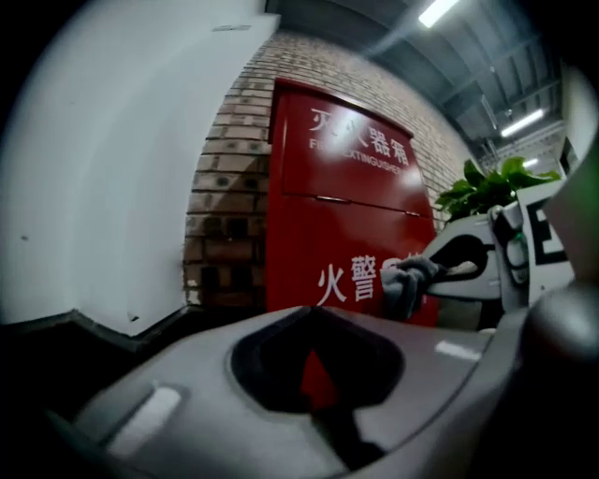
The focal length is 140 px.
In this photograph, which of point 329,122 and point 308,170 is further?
point 329,122

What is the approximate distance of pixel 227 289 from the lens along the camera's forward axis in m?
0.298

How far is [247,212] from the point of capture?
0.334 m

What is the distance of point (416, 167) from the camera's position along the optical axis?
25.4 cm

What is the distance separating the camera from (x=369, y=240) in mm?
184

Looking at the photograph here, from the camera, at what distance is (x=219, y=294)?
0.291 m

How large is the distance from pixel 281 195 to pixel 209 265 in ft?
0.870

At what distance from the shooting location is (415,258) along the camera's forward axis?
5.15 inches

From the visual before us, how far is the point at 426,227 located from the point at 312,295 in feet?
0.869

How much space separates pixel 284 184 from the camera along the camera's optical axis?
160mm

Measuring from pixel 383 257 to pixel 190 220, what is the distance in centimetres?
41.5

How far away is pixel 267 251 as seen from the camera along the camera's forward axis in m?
0.145

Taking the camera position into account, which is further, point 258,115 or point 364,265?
point 258,115

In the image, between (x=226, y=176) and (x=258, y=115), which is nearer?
(x=226, y=176)

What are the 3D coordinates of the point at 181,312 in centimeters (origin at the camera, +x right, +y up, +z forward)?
(-27.4, -16.6, 23.2)

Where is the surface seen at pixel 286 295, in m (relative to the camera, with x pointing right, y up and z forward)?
(-0.019, -0.062, 0.144)

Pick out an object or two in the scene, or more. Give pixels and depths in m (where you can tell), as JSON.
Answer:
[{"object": "brick wall", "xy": [234, 188], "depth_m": 0.332}, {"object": "plant", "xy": [491, 181]}, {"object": "white wall", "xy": [103, 169]}]

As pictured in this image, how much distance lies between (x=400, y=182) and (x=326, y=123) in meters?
0.170
